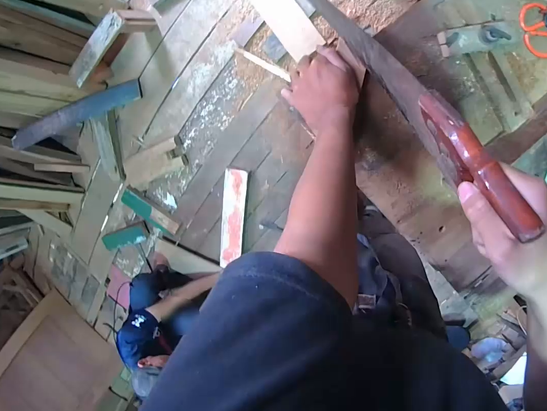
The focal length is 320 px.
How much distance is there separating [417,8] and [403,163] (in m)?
0.259

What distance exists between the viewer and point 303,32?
109.8cm

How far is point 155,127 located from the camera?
1.418 meters

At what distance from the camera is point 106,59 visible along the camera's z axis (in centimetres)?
122.8

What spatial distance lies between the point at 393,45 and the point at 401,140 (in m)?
0.154

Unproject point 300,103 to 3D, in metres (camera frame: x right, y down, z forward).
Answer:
(0.036, -0.145, 0.437)

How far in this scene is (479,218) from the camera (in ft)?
0.604

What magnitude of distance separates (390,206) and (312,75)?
253 mm

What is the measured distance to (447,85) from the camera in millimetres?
417

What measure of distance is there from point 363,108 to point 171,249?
138.8 centimetres

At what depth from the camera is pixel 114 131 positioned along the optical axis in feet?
4.661

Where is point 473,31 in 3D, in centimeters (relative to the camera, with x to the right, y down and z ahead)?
(27.6, -25.5, 33.6)

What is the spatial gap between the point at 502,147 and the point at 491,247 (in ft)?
1.058

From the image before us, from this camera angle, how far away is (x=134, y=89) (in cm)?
133.7

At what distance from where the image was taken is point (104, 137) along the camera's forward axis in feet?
4.623

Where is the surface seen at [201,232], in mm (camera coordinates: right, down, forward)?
(-365, 136, 1565)

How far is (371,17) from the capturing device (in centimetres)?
101.7

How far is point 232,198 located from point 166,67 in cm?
67.9
